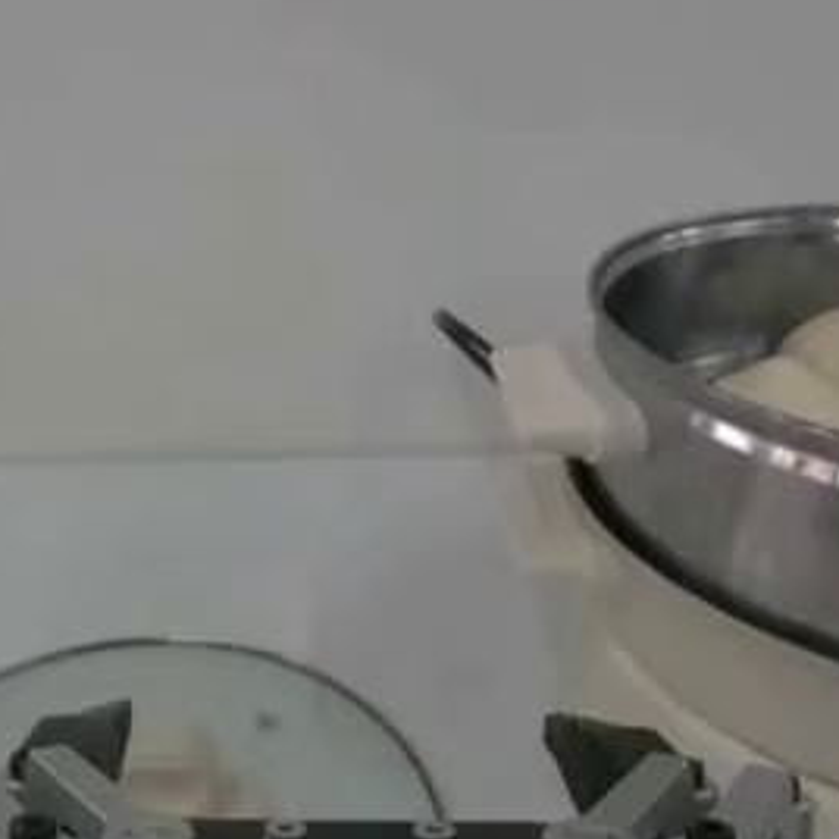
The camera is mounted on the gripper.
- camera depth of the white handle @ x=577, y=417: 39 centimeters
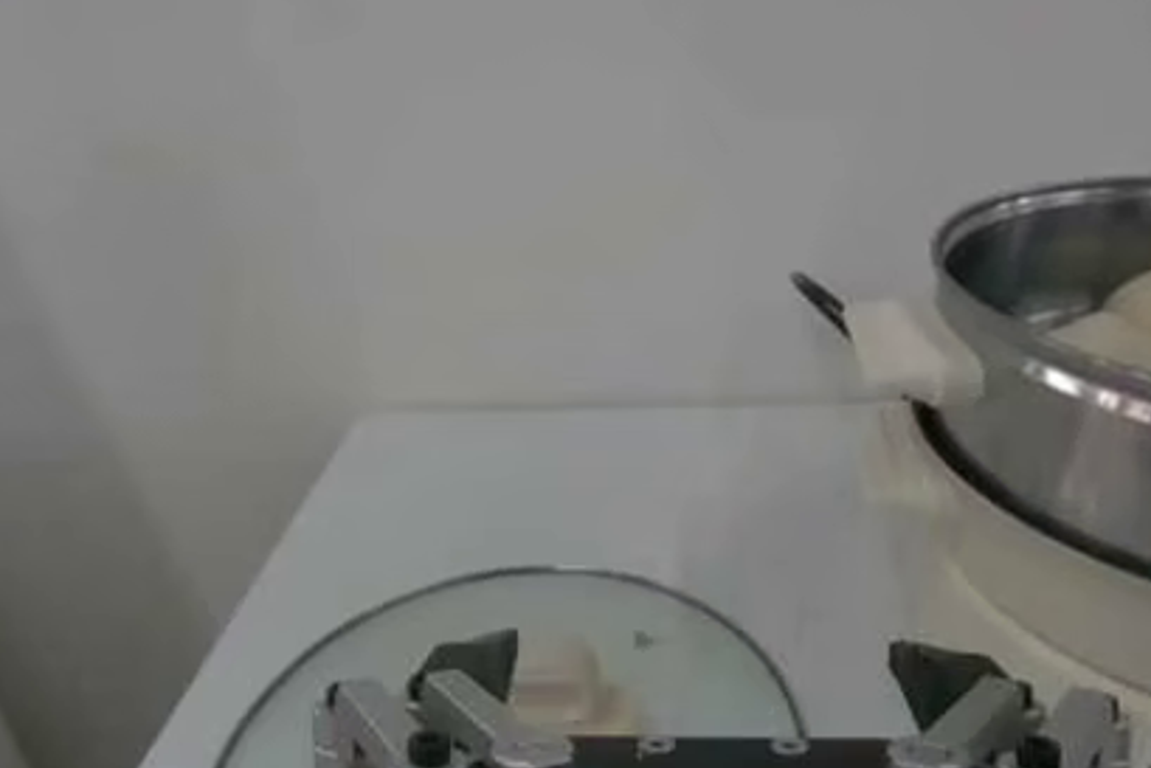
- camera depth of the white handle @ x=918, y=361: 39 centimeters
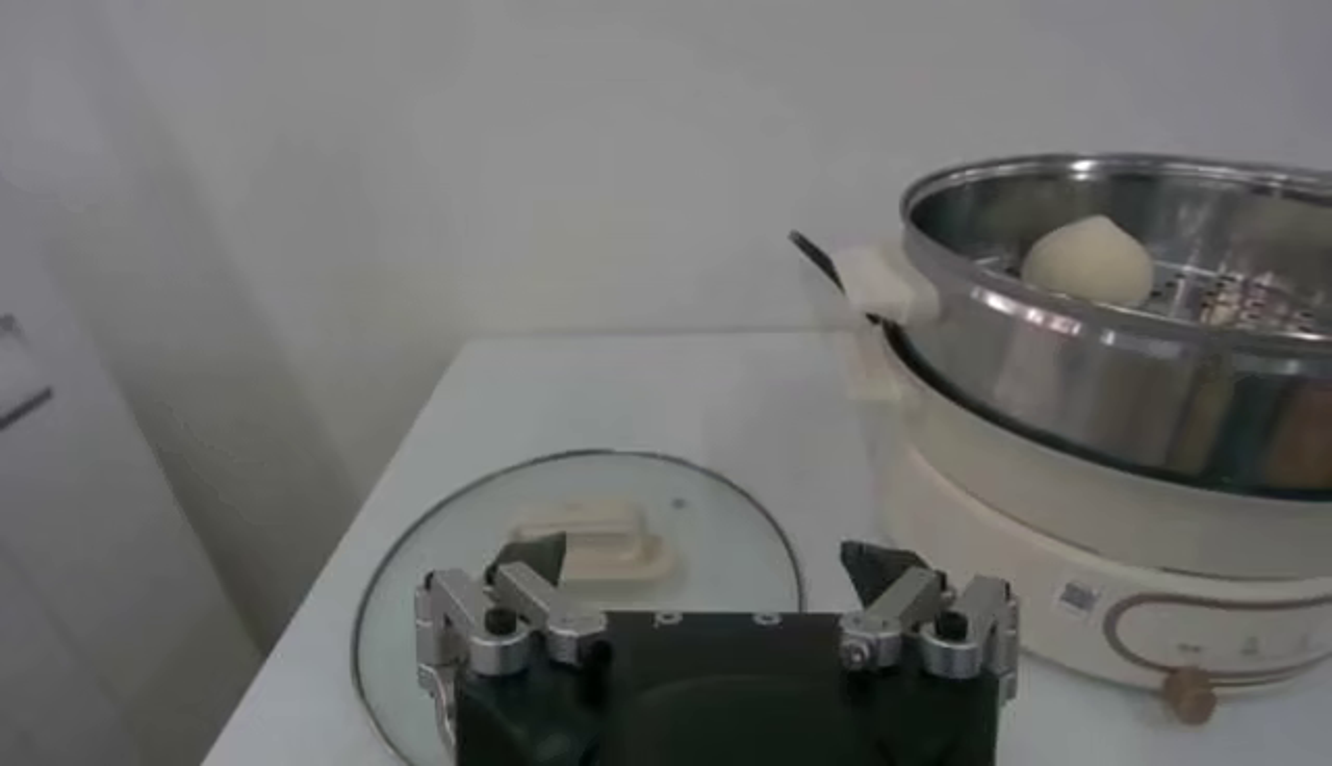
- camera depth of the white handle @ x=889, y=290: 38 centimeters
